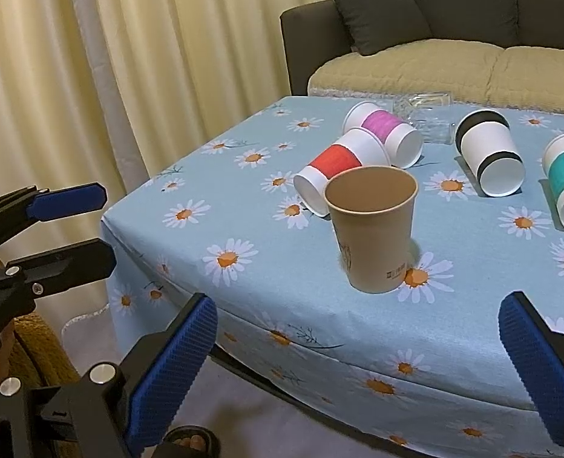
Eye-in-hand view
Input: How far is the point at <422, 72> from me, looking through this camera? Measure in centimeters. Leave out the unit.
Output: 91.9
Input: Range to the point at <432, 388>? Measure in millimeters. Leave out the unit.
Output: 256
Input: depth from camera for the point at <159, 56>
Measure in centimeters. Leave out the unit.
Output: 98.8
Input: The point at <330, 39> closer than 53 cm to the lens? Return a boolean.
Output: false
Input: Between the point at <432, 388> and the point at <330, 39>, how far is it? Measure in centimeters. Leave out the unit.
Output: 113.7
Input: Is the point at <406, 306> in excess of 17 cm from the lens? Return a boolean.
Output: true
